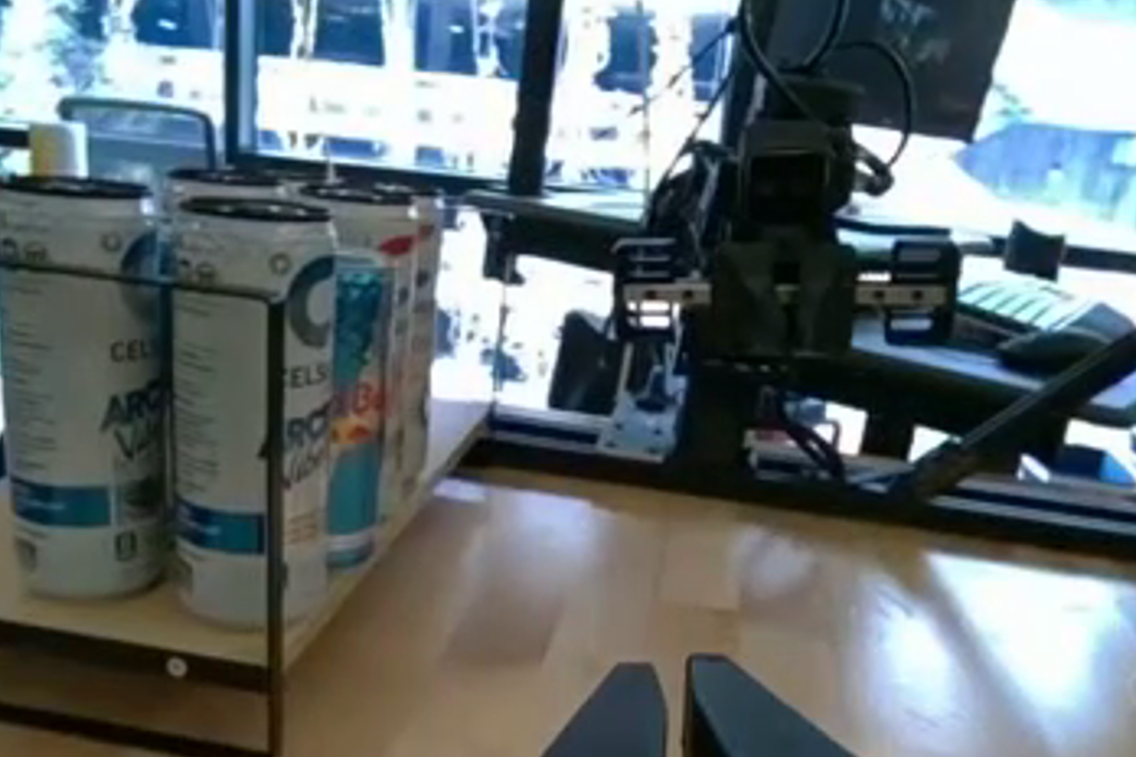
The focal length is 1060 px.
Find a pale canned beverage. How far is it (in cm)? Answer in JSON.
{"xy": [377, 210], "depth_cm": 43.4}
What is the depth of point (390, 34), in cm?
318.2
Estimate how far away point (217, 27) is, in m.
3.140
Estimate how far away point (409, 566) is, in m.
0.582
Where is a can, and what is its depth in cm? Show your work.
Pixel: (252, 243)
Endpoints: (254, 200), (254, 624)
Span in the image = 624 − 200 = 424 px
Physical span ≈ 15.2 cm
Depth = focal length × physical span ÷ span in the image = 1060 × 15.2 ÷ 424 = 38.0 cm
